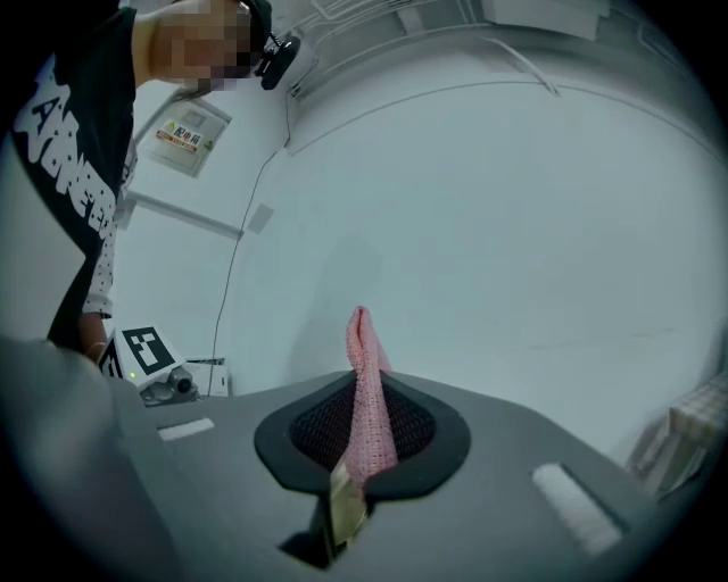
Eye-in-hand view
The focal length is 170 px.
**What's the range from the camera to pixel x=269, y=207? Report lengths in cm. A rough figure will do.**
I'd say 95 centimetres.

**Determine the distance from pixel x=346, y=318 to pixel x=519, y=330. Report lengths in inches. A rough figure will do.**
Roughly 21 inches.

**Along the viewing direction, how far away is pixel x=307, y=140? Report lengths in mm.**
Pixel x=307, y=140 sits about 970 millimetres away.

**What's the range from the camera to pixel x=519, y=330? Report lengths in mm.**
340 millimetres or so.

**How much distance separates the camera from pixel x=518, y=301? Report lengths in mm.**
The depth is 352 millimetres.

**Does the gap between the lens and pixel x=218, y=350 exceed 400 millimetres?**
yes

